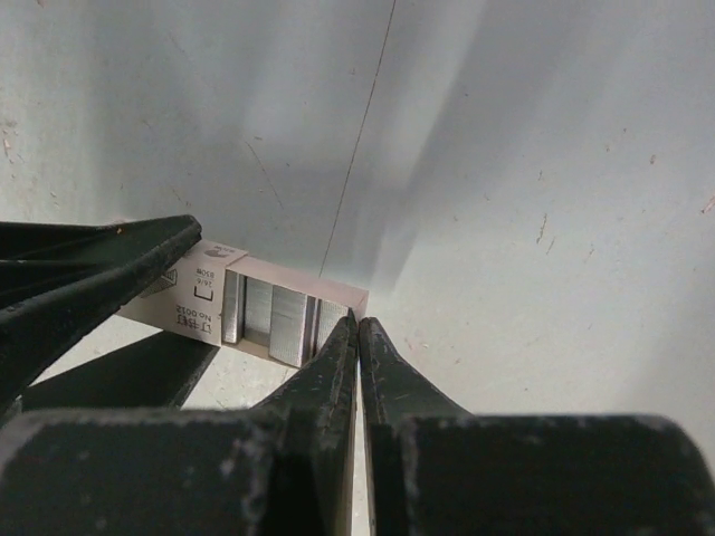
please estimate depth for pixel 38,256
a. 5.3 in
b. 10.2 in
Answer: a.
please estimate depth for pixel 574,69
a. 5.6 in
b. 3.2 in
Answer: a.
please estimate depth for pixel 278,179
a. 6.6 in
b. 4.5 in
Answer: a.
